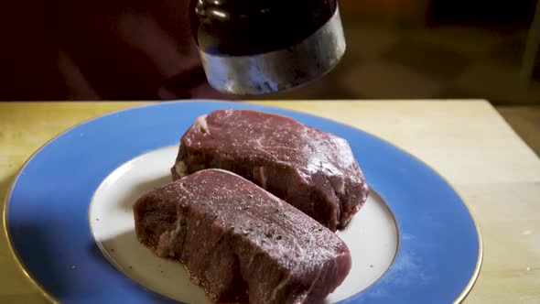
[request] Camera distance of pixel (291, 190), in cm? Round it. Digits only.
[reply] 50
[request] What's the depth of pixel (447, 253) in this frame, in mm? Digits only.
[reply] 485
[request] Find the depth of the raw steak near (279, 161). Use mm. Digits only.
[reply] 506
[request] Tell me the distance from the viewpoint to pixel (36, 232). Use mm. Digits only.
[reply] 468
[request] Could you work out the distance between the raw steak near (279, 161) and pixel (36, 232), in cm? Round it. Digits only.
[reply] 14
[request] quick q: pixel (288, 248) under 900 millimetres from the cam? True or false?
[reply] true
